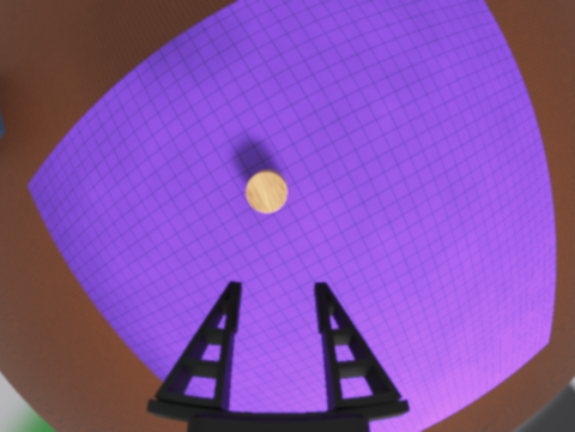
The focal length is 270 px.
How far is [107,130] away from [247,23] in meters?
0.183

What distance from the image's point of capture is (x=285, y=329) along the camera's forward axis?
0.961 feet

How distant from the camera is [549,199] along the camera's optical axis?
0.841 feet

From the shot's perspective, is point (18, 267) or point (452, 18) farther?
point (18, 267)

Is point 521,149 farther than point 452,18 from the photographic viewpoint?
Yes

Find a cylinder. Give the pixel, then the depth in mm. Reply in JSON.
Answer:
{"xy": [266, 191], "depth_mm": 226}

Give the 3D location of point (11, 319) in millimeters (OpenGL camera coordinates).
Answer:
(-2420, -906, -1312)

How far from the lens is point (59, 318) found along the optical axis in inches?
49.83

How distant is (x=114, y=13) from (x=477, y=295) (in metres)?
1.642

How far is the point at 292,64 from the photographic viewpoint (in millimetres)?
223

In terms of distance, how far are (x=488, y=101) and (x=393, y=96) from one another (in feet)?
0.419

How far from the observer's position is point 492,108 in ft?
0.752

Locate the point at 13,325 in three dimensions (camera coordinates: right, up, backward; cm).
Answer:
(-242.8, -97.0, -132.8)

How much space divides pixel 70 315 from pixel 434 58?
2043 mm

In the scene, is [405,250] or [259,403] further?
[259,403]

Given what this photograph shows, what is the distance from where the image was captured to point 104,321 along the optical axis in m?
1.250

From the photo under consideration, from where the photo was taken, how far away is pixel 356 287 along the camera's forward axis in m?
0.280

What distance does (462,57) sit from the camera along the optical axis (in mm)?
216
